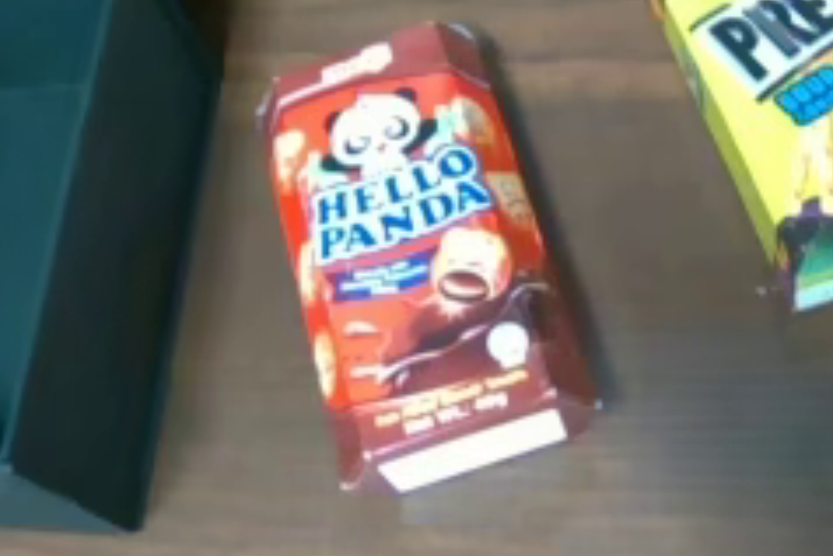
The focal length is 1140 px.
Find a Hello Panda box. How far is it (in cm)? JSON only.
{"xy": [453, 368], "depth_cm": 32.5}
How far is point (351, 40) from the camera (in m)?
0.435
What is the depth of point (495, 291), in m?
0.331
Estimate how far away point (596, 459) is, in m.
0.350
